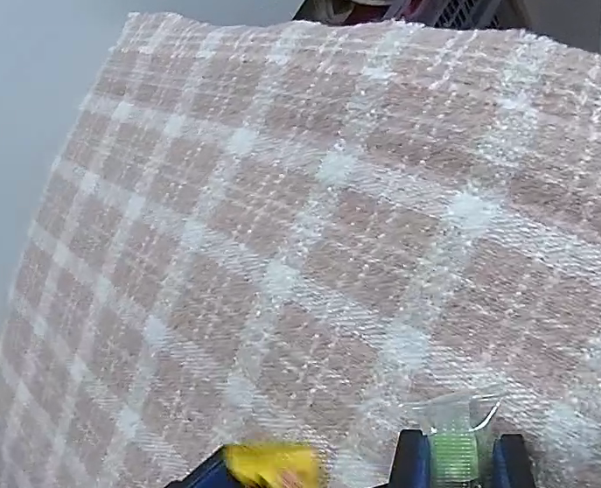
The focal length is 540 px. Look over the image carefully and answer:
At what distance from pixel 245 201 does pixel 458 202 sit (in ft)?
0.26

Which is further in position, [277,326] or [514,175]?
[277,326]

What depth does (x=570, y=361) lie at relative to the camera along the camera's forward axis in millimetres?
110

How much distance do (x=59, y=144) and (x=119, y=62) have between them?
0.07 metres

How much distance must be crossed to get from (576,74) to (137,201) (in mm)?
179

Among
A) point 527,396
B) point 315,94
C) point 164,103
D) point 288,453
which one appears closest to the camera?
point 527,396

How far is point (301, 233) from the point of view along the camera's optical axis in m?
0.17

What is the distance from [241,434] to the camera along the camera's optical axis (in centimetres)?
16.3

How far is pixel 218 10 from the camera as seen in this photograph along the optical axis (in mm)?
371

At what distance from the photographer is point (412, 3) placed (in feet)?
1.81

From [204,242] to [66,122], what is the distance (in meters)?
0.19

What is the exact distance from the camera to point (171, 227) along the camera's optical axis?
0.684 ft

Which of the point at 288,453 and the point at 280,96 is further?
the point at 280,96

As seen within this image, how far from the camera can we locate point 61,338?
0.25 meters

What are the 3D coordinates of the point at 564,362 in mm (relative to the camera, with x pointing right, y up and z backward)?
(60, -27, -111)

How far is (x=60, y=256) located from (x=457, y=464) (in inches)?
8.87

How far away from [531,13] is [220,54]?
661mm

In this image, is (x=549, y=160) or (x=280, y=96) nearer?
(x=549, y=160)

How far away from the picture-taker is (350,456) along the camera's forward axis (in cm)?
13.7

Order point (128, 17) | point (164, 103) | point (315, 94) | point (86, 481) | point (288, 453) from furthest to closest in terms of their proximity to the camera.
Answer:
point (128, 17) > point (164, 103) > point (86, 481) > point (315, 94) > point (288, 453)

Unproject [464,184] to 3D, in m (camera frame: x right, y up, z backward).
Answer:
(0.043, 0.017, -0.139)

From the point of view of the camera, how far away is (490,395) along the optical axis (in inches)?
4.70

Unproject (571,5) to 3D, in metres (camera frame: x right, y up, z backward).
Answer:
(0.349, 0.347, -0.632)
